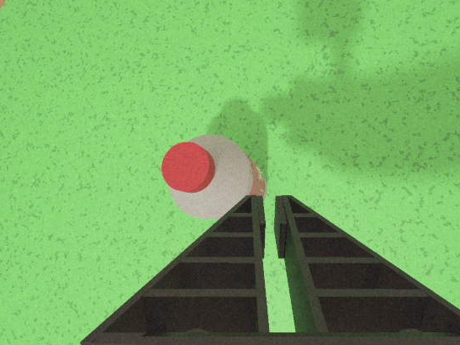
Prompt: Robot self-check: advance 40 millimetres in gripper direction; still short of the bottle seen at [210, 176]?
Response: Yep.

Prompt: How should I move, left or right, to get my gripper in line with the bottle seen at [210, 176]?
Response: Left.

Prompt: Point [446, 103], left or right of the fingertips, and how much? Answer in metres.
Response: Right 0.187 metres.

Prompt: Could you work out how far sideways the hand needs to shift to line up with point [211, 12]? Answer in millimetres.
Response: Left 46 millimetres.

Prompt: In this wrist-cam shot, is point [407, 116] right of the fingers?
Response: Yep.

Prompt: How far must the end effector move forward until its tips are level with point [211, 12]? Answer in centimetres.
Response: 31.2 centimetres.

